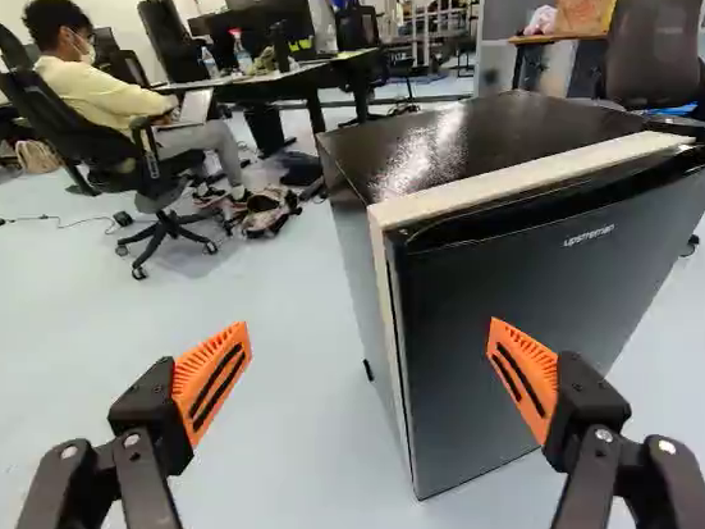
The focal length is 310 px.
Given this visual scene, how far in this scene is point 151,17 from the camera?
11.231 feet

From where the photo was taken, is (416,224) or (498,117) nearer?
(416,224)

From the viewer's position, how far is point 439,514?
0.727 m

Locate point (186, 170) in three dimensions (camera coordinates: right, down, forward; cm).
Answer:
(-90.6, -51.1, 171.3)

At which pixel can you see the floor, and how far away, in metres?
[287, 480], 0.851 metres

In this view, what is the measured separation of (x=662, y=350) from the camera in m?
0.920

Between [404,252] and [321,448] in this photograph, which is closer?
[404,252]

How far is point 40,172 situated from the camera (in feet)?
15.437

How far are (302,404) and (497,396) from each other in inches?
27.19

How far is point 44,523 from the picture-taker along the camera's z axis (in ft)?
0.275

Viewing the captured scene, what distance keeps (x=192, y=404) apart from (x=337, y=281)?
1.366 m

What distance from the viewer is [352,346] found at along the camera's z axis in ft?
3.843

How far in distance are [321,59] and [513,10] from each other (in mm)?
2040

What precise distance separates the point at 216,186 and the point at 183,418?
2856mm

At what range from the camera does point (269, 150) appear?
3453 mm

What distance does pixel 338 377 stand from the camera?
3.530 ft

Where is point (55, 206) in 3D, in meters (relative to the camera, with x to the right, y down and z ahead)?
(-3.037, -0.591, 3.236)

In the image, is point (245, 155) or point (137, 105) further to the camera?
point (245, 155)
